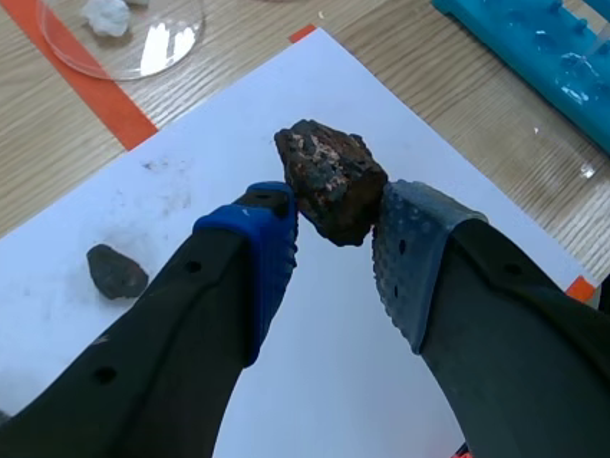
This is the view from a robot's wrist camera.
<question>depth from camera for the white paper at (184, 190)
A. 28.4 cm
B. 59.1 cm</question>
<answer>A</answer>
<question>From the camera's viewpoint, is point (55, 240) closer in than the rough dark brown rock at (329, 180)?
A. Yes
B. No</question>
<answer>B</answer>
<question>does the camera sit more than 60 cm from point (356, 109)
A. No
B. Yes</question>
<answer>A</answer>
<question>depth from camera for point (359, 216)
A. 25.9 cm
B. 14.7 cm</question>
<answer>B</answer>
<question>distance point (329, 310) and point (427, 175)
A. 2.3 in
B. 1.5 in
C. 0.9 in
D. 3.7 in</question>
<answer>D</answer>
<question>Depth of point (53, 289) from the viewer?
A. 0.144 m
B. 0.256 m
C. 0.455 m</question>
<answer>B</answer>
